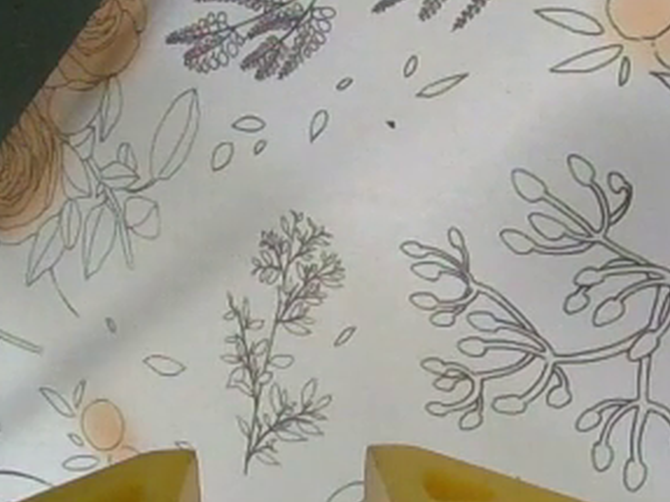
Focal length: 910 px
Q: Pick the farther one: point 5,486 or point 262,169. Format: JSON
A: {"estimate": "point 5,486"}
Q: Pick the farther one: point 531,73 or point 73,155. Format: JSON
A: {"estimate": "point 73,155"}
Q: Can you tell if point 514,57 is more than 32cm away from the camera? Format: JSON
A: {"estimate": false}
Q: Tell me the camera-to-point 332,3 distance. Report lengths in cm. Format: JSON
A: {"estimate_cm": 15.4}
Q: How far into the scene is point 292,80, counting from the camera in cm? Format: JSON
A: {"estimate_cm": 16.1}
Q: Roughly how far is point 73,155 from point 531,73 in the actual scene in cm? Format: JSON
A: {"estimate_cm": 9.6}
